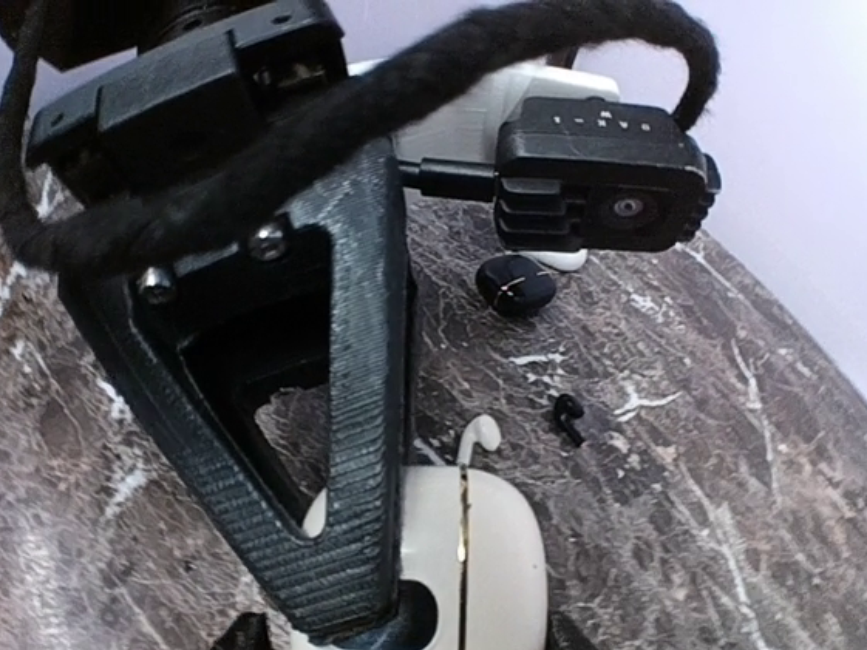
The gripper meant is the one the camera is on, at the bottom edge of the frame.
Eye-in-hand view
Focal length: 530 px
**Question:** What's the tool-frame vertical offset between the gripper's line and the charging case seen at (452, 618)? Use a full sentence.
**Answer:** The TCP, moving up or down in the tool frame to center on the charging case seen at (452, 618), needs to go 1.9 cm up.

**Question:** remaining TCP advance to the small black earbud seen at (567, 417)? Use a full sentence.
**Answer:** In the pointing direction, the distance still to close between the jaws and the small black earbud seen at (567, 417) is 18.0 cm.

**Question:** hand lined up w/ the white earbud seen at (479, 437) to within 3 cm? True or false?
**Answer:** False

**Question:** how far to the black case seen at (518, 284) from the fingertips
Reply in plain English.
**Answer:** Straight-line range from the fingertips to the black case seen at (518, 284): 26.5 cm.

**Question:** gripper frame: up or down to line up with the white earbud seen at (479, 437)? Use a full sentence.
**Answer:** In the gripper frame, pointing straight at the white earbud seen at (479, 437) requires the gripper to move down.

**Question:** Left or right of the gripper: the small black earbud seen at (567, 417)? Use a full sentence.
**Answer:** Aligning the TCP with the small black earbud seen at (567, 417) requires a shift to the right.

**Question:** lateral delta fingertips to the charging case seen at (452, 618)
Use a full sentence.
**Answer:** The left-right offset of the charging case seen at (452, 618) with respect to the end effector is 0.8 cm right.

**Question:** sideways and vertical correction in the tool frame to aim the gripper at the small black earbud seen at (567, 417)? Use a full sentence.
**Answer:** In the tool frame, pointing the fingers straight at the small black earbud seen at (567, 417) calls for a shift of 9.1 cm right and 5.6 cm down.

